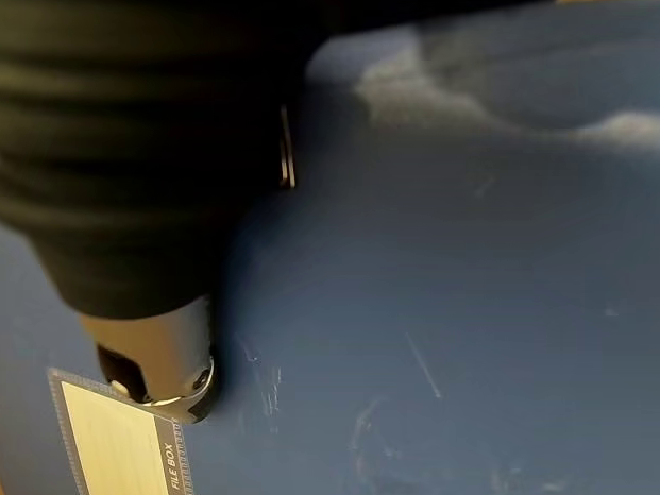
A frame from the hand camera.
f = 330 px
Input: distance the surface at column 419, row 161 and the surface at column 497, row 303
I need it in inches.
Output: Around 1.2 in, point to point.
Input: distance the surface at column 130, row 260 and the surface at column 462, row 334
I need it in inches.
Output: Around 2.6 in, point to point.
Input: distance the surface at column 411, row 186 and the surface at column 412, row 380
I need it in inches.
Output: Around 1.7 in, point to point.
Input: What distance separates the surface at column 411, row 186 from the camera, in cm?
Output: The camera is 6.5 cm from the surface at column 411, row 186.
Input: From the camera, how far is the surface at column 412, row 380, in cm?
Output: The camera is 7.5 cm from the surface at column 412, row 380.
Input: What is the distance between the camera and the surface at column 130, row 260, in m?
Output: The surface at column 130, row 260 sits about 0.058 m away.
